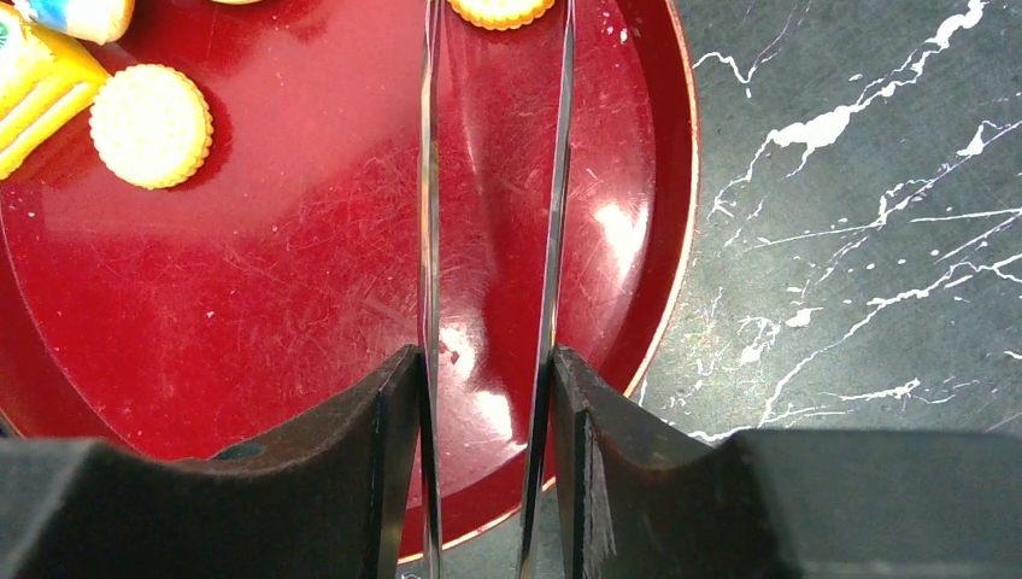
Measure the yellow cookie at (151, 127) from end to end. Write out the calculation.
Actual size: about 4.7 cm
Endpoints: (151, 65), (151, 188)
Size in the image = 188 - 65 = 123 px
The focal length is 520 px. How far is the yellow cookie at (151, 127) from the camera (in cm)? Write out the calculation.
Depth = focal length * actual size / size in the image = 520 * 4.7 / 123 = 19.9 cm
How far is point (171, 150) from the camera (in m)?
0.20
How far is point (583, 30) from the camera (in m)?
0.19
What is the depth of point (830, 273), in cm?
19.1
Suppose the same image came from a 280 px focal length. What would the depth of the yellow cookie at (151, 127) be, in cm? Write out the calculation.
Depth = focal length * actual size / size in the image = 280 * 4.7 / 123 = 10.7 cm
